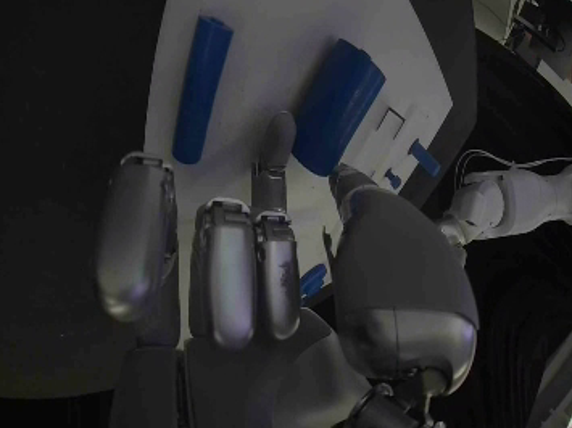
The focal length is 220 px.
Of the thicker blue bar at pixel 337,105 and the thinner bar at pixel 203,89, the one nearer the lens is the thinner bar.
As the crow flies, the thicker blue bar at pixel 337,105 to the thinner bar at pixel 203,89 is 6.5 cm.
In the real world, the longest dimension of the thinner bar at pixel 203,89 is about 4.9 cm.
